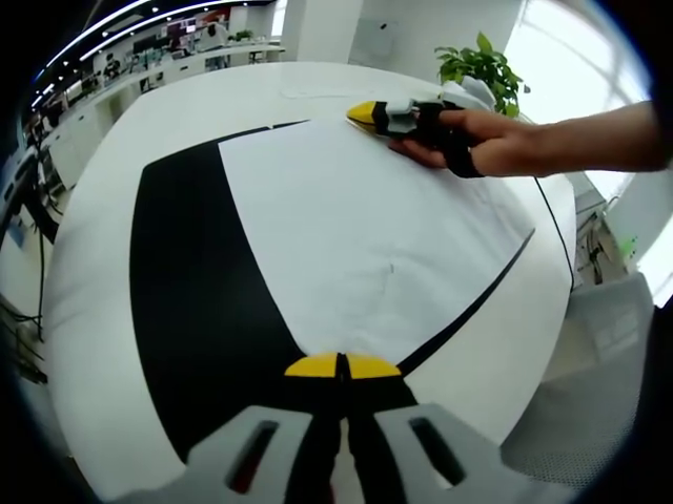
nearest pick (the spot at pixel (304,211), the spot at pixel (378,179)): the spot at pixel (304,211)
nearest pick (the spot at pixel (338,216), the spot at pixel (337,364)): the spot at pixel (337,364)
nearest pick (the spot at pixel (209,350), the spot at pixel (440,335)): the spot at pixel (209,350)
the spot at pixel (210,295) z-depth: 128 millimetres
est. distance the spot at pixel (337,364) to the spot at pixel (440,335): 86 millimetres
